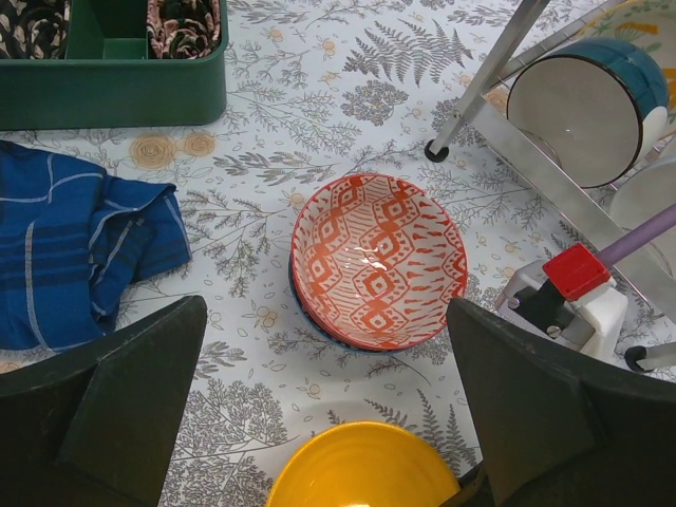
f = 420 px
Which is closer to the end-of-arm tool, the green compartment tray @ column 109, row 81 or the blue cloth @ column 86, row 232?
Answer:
Should be the blue cloth.
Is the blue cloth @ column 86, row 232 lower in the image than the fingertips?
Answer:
No.
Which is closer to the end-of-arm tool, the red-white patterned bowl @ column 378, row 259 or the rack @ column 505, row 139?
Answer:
Should be the red-white patterned bowl.
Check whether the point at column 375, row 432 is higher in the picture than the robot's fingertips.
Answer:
No.
